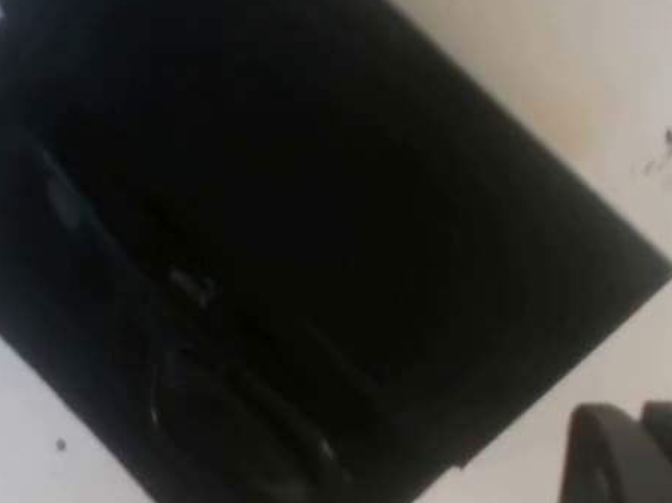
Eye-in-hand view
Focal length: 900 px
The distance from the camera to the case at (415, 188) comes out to 240mm.
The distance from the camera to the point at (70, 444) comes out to 277mm.
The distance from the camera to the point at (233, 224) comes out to 248mm.
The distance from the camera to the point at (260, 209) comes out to 247mm.
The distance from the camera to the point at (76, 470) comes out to 275mm.
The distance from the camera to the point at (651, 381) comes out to 260mm.
